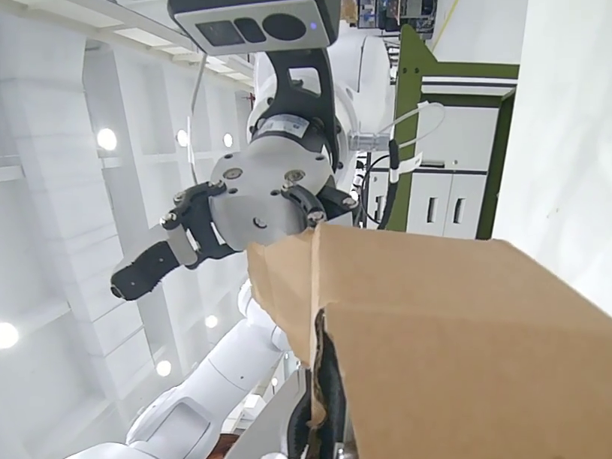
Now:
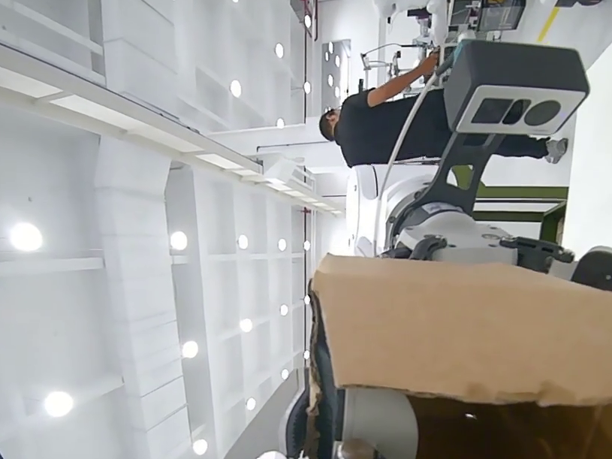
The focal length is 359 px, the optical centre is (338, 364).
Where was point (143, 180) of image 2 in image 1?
[54, 66]
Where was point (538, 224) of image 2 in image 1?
[495, 111]
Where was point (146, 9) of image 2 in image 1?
out of view
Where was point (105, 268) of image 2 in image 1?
[25, 178]
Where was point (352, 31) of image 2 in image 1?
out of view
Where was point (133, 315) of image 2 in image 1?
[67, 230]
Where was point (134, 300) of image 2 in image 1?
[65, 213]
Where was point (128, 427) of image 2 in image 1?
[84, 353]
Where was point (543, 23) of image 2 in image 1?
out of view
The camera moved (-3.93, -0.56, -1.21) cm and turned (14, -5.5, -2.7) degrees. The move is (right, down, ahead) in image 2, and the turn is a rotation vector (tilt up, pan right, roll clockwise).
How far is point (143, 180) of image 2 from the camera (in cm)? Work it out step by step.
Same point in image 1: (54, 66)
Lens distortion: too large to triangulate
Depth ~ 409.8 cm
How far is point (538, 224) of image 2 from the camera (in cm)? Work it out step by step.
Same point in image 1: (495, 111)
Lens distortion: too large to triangulate
Depth ~ 88.0 cm
